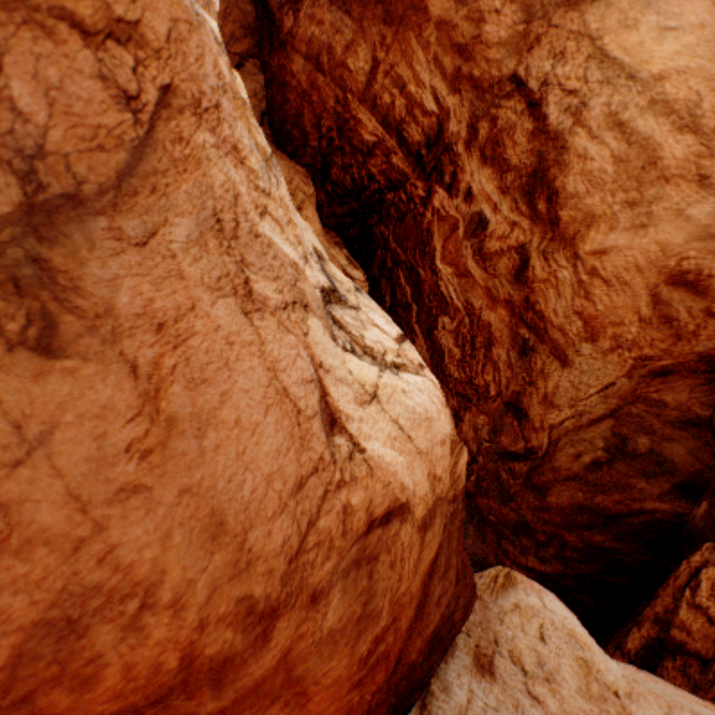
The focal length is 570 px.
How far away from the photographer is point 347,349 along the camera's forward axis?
291 inches

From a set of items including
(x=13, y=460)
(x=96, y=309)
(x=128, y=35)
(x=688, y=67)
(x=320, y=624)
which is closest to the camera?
(x=13, y=460)

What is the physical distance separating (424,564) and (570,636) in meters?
2.50

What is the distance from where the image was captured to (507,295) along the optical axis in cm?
1644

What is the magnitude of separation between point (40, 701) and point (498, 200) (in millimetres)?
15001

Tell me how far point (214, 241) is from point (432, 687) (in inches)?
258

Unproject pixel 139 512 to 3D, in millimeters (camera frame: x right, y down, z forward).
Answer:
(-1557, 1121, 4313)

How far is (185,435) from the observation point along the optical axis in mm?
4720

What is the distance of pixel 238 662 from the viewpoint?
15.6 ft

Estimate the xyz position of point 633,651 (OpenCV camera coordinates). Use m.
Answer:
(6.57, 6.96, 13.14)

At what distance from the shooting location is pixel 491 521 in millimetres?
18962

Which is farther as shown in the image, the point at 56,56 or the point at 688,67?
the point at 688,67

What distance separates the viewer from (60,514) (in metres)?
3.91

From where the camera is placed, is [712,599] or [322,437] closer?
[322,437]

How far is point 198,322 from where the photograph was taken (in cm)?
505

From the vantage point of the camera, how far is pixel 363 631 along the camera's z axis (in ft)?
19.6

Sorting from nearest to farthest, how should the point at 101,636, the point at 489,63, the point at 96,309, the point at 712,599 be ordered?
the point at 101,636, the point at 96,309, the point at 712,599, the point at 489,63

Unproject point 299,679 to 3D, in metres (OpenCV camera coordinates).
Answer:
(-0.55, 3.13, 5.67)

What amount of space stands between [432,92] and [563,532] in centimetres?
1386

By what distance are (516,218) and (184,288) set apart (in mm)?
12586

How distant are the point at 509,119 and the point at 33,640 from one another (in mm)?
15645

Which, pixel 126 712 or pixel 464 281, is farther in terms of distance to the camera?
pixel 464 281

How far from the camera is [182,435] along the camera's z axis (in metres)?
4.70
